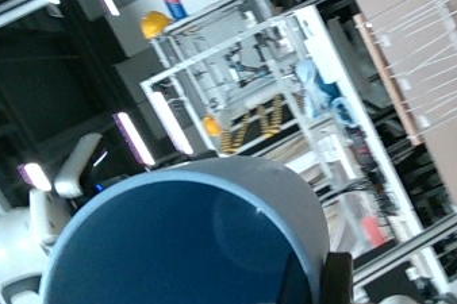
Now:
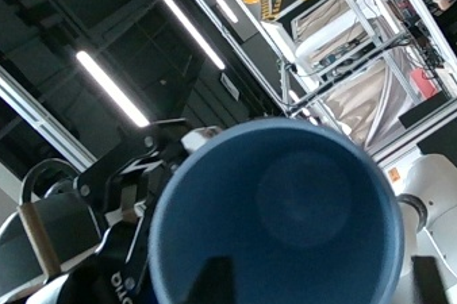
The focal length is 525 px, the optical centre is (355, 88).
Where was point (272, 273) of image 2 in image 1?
moved
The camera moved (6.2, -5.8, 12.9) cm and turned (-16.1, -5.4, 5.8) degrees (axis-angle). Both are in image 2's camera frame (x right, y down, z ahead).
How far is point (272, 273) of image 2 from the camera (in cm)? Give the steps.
Same point in image 1: it moved, so can't triangulate
Depth ≈ 20.4 cm
